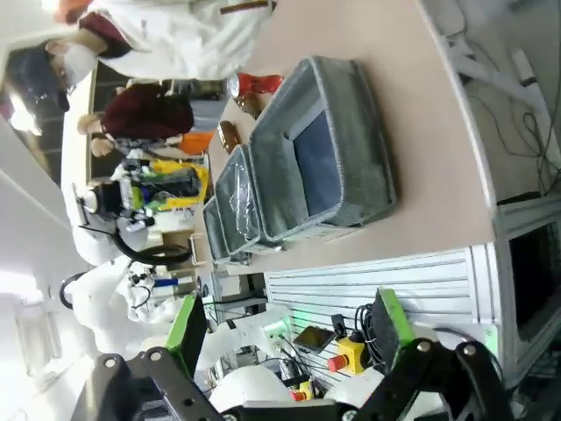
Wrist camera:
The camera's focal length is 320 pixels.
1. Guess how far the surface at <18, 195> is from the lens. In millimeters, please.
2421 mm from the camera.
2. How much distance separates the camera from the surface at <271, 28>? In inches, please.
26.6 in.
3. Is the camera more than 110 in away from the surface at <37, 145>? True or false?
true
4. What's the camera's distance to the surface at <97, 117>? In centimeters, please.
Depth: 201.4 cm.
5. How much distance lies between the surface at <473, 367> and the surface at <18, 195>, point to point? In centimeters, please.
approx 358.9 cm
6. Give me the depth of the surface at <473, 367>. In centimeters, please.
Looks like 9.1 cm.
